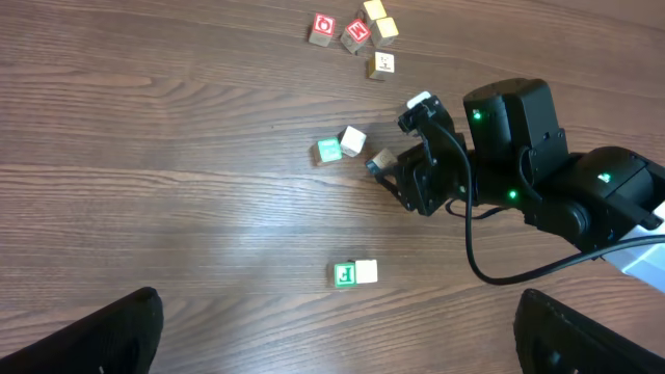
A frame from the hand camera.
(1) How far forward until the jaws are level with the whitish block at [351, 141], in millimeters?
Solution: 383
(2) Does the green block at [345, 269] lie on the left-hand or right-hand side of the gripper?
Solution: right
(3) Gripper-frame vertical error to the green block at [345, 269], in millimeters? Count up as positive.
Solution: -221
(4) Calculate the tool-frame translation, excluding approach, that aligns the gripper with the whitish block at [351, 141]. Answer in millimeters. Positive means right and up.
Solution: (25, -79)
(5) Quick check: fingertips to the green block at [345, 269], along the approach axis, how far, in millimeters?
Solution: 282
